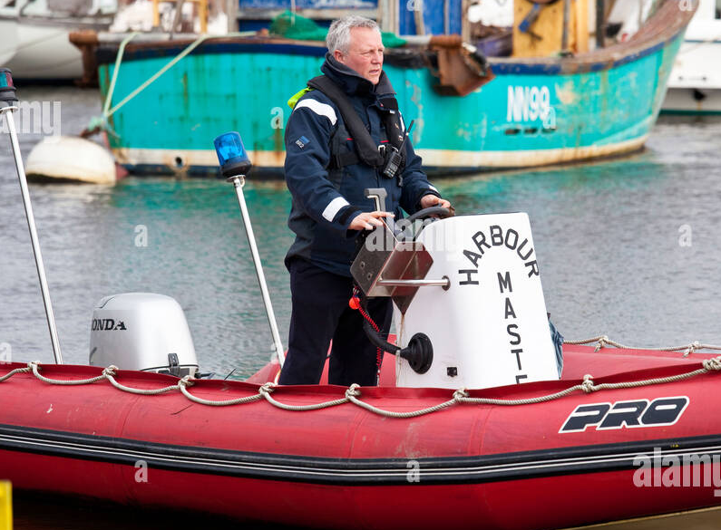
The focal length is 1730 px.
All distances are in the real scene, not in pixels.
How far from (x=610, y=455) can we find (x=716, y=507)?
1.41 ft

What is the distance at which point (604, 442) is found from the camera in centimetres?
554

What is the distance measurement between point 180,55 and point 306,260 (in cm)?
930

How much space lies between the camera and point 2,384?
6.80 meters

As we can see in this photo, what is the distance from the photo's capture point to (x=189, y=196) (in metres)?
15.3

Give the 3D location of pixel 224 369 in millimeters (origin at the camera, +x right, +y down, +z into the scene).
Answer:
(-695, 533, 8881)

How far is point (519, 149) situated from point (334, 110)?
10.3m

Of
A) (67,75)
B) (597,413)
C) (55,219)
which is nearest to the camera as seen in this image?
(597,413)

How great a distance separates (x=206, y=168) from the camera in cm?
1600

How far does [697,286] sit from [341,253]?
5419 mm

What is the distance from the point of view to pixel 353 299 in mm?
6226

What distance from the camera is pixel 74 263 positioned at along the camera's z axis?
12.2 metres

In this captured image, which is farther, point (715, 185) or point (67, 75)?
point (67, 75)

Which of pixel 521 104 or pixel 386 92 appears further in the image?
pixel 521 104

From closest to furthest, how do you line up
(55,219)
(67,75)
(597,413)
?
(597,413) < (55,219) < (67,75)

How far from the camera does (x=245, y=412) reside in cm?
618

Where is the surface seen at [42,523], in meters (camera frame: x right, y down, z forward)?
(-1.22, 0.99, 6.65)

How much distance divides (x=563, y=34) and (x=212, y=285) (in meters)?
6.86

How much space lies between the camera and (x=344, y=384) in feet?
21.5

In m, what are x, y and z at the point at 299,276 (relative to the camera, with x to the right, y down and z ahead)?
(-0.22, 0.04, 6.30)

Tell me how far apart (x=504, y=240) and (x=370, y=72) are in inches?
29.9

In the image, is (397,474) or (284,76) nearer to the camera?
(397,474)

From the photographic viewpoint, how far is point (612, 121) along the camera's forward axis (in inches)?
682
